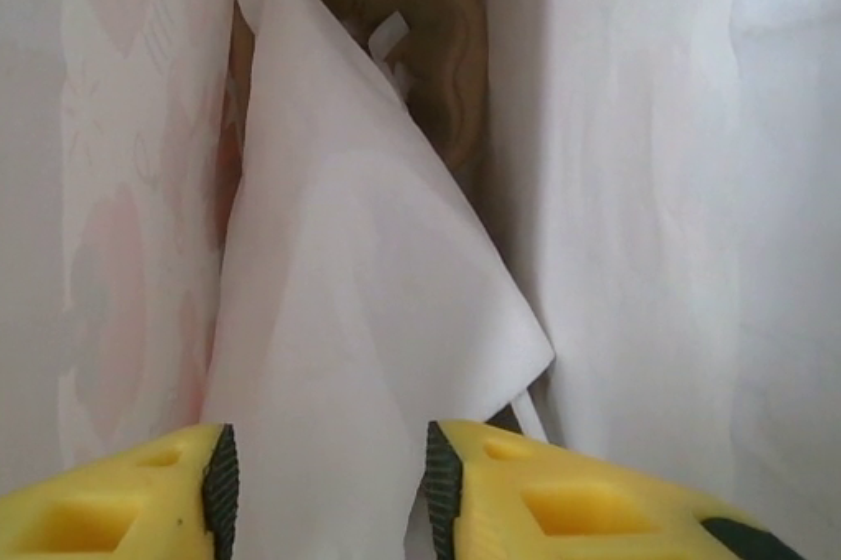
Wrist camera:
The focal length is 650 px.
Question: I need the distance between the fingertips and the white paper seen at <374, 315>. Answer in centimeters.
Answer: approximately 10.7 cm

